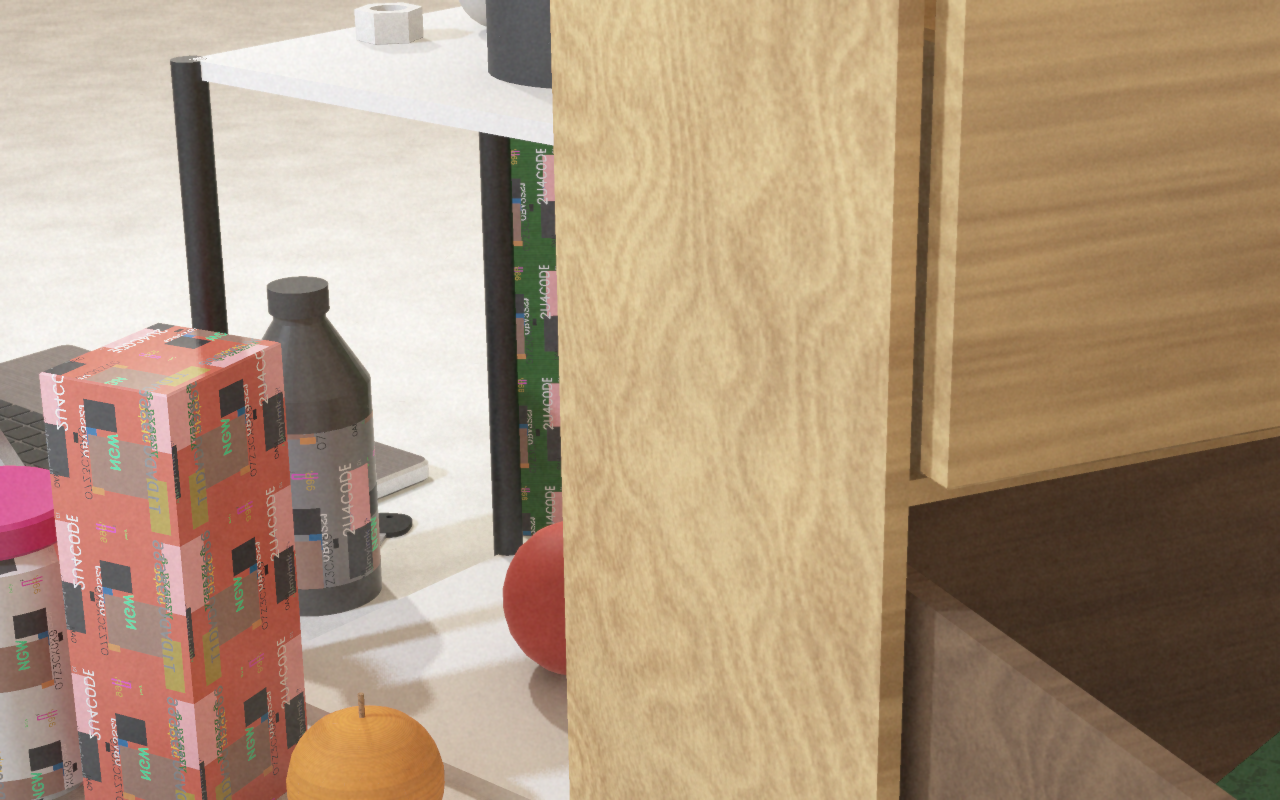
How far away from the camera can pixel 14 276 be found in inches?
66.15

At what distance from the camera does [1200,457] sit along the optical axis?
0.641 metres

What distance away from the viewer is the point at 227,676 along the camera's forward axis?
2.906 feet

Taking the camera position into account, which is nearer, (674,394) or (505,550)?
(674,394)

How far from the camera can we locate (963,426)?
0.507 metres

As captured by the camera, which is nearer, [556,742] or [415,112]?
[415,112]

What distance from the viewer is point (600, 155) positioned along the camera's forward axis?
648mm

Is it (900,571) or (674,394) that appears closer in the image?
(900,571)

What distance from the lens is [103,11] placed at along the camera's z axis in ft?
9.235

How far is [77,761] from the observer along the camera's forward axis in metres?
0.932

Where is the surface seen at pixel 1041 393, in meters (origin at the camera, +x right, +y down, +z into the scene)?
(0.093, -0.002, 0.513)

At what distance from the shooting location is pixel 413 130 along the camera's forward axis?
2.143 metres

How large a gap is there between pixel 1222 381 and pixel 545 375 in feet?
2.156

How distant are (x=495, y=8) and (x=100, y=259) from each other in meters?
0.926

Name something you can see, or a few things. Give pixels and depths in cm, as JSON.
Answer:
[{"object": "nut", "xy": [389, 23], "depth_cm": 95.4}, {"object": "bottle", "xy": [327, 451], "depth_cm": 107.6}]

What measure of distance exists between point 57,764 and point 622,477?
14.63 inches

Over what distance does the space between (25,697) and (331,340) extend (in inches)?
9.87

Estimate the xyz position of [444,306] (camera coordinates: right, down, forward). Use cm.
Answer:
(-14.1, -6.8, 159.5)
